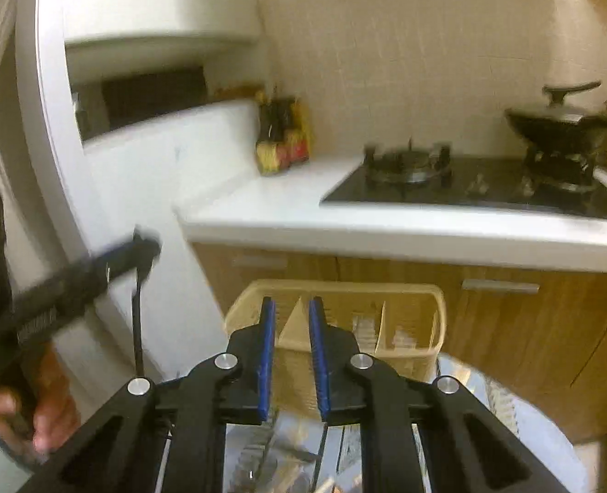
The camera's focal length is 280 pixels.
[request] Please tell me the depth of pixel [337, 229] as seen from the camera.
[reply] 45.4 centimeters
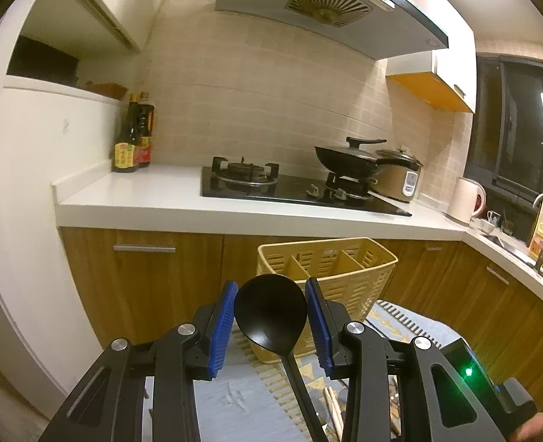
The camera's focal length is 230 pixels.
[request] Please tell me the depth of the black ladle at [270, 310] as seen from the camera.
[reply] 11.2 centimeters
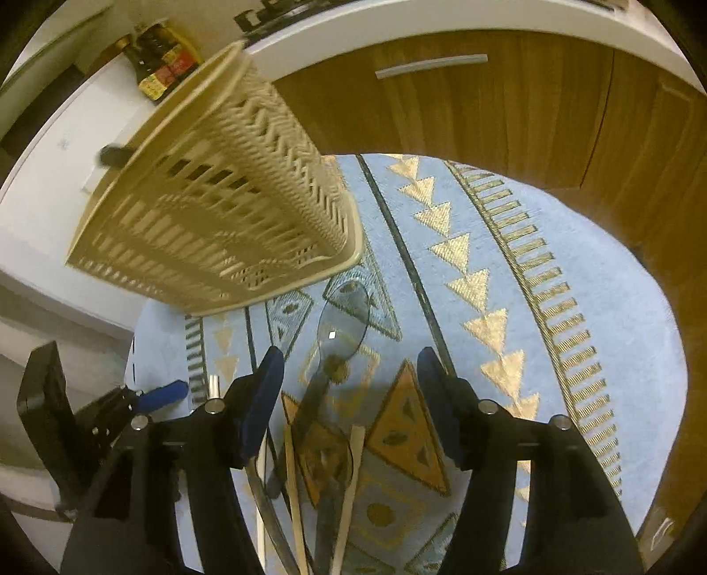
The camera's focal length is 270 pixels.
[request] Please tell me the depth of pixel [234, 113] as seen from the camera.
[reply] 7.6 centimeters
